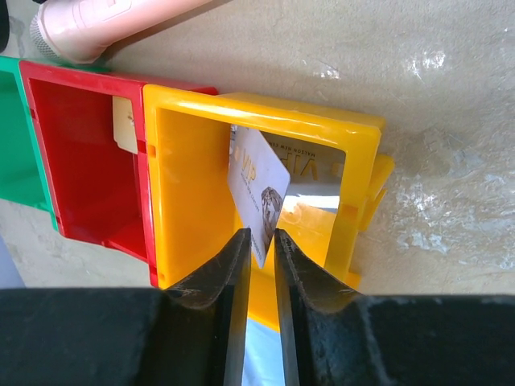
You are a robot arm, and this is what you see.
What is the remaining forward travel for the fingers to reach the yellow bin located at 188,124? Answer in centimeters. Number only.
6.5
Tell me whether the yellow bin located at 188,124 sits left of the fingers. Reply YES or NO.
YES
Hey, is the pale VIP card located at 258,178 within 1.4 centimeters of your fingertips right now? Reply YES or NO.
NO
